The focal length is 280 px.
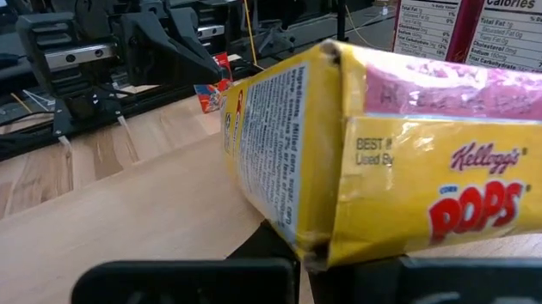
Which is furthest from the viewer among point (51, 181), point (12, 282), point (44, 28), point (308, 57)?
point (51, 181)

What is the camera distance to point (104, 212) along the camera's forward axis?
0.172m

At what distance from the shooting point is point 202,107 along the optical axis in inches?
22.02

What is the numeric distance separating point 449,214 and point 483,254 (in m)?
0.087

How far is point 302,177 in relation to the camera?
6.3 cm

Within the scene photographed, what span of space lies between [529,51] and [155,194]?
21.0cm

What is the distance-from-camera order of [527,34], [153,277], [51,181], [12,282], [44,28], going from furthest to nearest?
[51,181] → [44,28] → [12,282] → [527,34] → [153,277]

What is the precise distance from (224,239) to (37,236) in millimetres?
112

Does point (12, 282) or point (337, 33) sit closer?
point (12, 282)

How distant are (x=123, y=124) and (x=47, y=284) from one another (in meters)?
0.481

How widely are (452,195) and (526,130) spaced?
2.6 centimetres

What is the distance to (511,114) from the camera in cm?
6.4

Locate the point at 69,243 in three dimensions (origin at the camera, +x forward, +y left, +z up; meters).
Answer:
(0.156, 0.111, -0.050)

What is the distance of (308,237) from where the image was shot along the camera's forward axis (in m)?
0.062

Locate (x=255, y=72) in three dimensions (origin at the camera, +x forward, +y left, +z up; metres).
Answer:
(0.679, 0.038, 0.193)

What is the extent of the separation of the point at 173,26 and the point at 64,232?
17.6 cm

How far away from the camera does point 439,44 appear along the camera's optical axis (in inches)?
6.28

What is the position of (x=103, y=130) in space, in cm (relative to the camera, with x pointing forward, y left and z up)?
(55.5, 32.9, 4.3)

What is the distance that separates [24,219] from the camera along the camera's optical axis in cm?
17.7

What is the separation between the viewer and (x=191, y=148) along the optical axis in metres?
0.215

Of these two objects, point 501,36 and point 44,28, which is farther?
point 44,28

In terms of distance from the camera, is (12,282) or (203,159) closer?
(12,282)

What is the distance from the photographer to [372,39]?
3.156 metres
